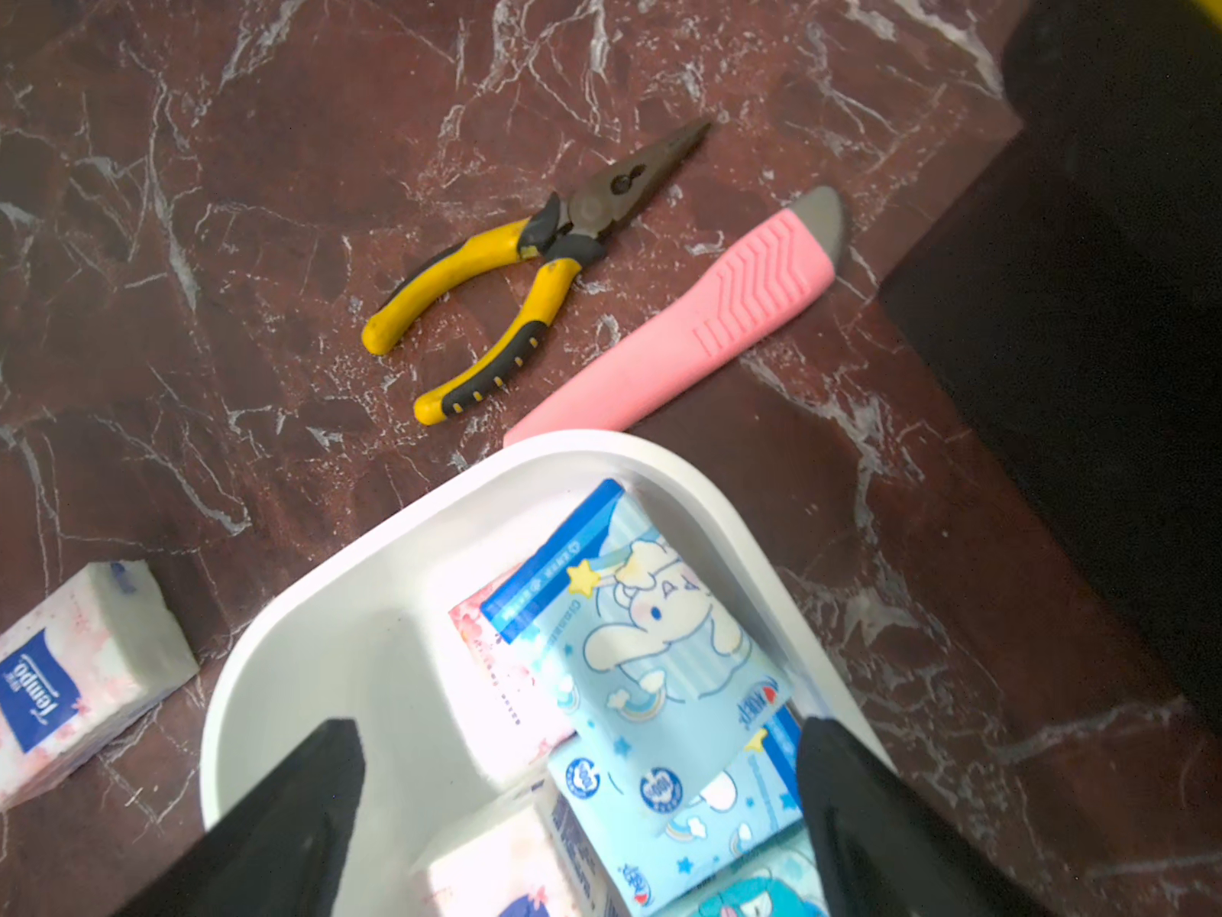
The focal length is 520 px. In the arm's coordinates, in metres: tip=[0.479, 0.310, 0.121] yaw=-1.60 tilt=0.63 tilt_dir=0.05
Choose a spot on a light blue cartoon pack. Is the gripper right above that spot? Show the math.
Light blue cartoon pack: at (606, 613)
Going straight down, the gripper lands at: (588, 684)
Offset right in the image ≈ 0.005 m
Offset up in the image ≈ 0.017 m
Image right, in the arm's axes = (cos(yaw), sin(yaw)) = (cos(-1.60), sin(-1.60)) = (-0.029, -1.000)
Image up, in the arm's axes = (-sin(yaw), cos(yaw)) = (1.000, -0.029)
Move = offset right × image right + offset up × image up = 0.005 × (-0.029, -1.000) + 0.017 × (1.000, -0.029) = (0.017, -0.005) m
Goal = tip + move = (0.479, 0.310) + (0.017, -0.005) = (0.496, 0.305) m
Length of the move = √(0.017² + (-0.005)²) = 0.018 m
Lined up (within 0.02 m)? 0.018 < 0.02, so yes
